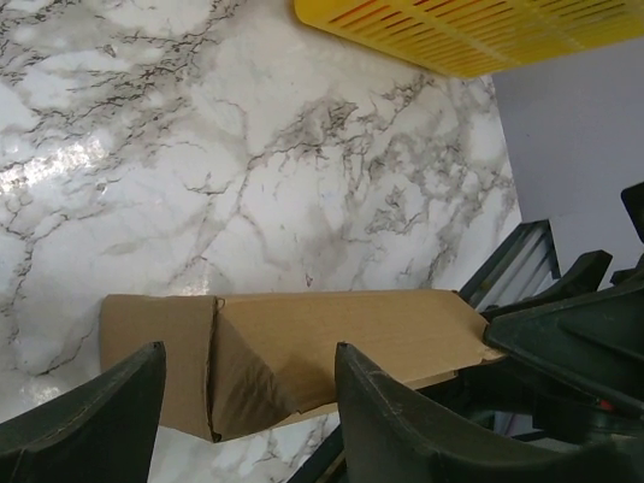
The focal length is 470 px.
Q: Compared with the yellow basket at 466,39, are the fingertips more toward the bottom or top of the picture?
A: bottom
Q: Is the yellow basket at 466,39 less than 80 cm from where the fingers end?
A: yep
